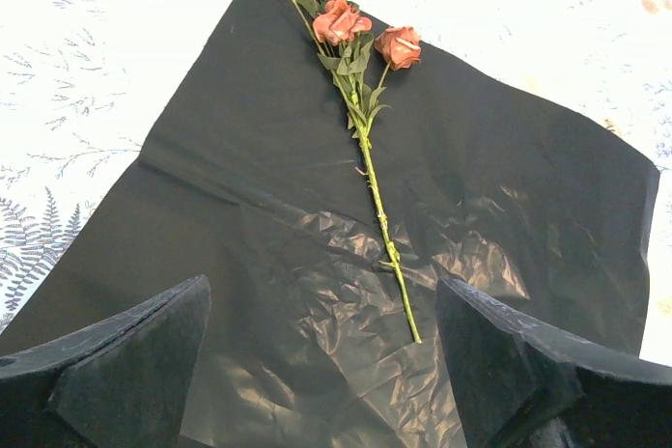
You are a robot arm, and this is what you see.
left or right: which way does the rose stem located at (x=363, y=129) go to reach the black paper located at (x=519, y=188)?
right
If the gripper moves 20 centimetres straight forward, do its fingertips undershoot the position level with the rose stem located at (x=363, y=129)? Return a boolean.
true
